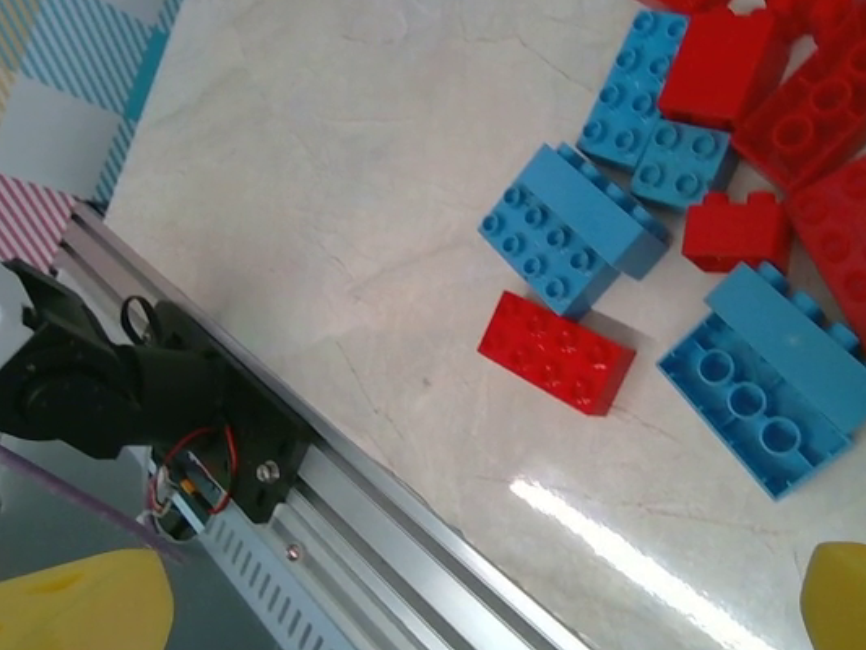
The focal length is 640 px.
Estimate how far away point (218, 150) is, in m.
0.48
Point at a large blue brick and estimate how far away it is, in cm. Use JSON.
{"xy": [623, 116], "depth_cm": 26.8}
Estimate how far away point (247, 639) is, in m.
0.39
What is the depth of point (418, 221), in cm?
35.2
